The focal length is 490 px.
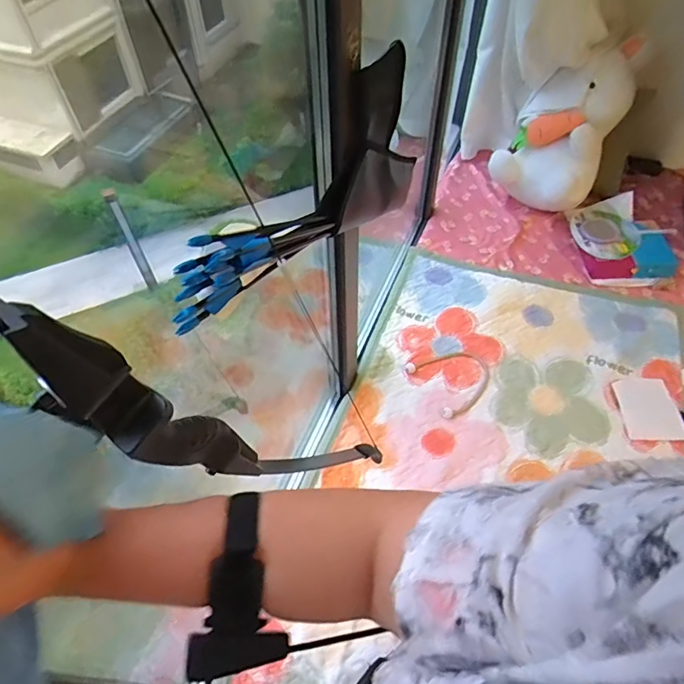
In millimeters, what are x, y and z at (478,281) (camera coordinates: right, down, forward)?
(414, -184, 1476)

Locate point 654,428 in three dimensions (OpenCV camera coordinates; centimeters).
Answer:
(83.9, 23.2, 131.0)

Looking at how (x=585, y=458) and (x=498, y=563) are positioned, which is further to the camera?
(x=585, y=458)

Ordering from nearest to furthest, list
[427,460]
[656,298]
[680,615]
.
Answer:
[680,615] < [427,460] < [656,298]

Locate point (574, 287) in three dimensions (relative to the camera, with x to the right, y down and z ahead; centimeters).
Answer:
(70.7, -16.5, 148.2)

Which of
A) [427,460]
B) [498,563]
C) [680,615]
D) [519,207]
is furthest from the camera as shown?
[519,207]

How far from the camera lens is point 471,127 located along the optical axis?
177.7 cm

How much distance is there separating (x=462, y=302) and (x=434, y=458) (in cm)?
52.8

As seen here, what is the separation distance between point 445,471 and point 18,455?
0.951 metres

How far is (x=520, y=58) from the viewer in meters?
1.485

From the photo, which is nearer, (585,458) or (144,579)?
(144,579)

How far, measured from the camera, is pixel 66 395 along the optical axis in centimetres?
30.8

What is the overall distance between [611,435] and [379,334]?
61.8 centimetres

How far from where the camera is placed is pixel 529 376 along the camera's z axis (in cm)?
129.6

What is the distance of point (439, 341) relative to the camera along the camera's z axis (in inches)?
53.29

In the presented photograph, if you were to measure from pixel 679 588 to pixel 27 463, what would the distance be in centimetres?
31.8

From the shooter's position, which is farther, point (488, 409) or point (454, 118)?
point (454, 118)

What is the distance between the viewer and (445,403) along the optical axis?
122.4 centimetres

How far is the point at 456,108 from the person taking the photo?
1770 mm

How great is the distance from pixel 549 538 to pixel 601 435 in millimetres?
1072

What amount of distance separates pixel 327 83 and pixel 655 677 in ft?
2.177

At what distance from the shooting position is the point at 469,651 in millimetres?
231

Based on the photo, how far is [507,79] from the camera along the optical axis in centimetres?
159.1
